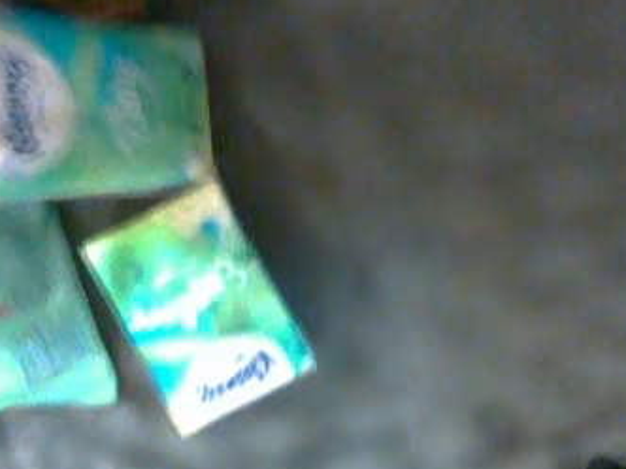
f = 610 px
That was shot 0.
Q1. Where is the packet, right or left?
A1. Left

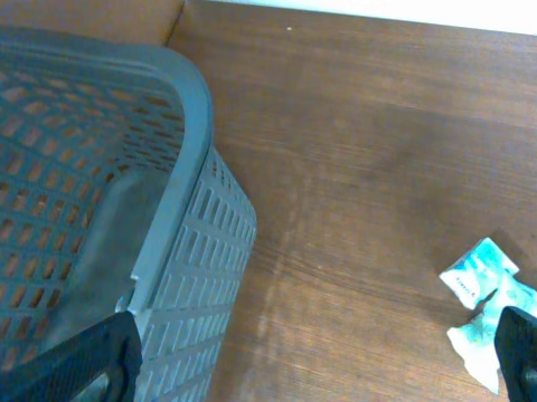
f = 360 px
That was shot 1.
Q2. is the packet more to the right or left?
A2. Right

